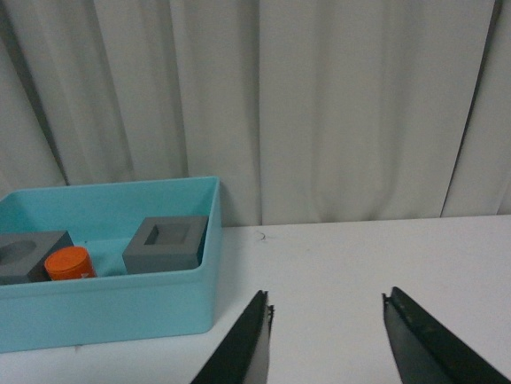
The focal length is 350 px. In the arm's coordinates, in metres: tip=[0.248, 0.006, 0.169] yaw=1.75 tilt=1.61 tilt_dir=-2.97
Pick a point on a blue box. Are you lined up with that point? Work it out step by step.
Blue box: pixel (116, 306)
Where the gripper would land if lowered vertically: below the picture
Offset right in the picture ≈ -0.194 m
Offset up in the picture ≈ 0.210 m
Picture right, in the arm's axes = (cos(yaw), sin(yaw)) = (cos(1.75), sin(1.75)) = (-0.178, 0.984)
Picture up, in the arm's axes = (-sin(yaw), cos(yaw)) = (-0.984, -0.178)
Move = offset right · picture right + offset up · picture up = -0.194 · (-0.178, 0.984) + 0.210 · (-0.984, -0.178) = (-0.172, -0.228) m
Target = tip + move = (0.248, 0.006) + (-0.172, -0.228) = (0.076, -0.222) m
Length of the move = √((-0.172)² + (-0.228)²) = 0.286 m
Lined up (within 0.02 m)? 0.286 ≥ 0.02, so no
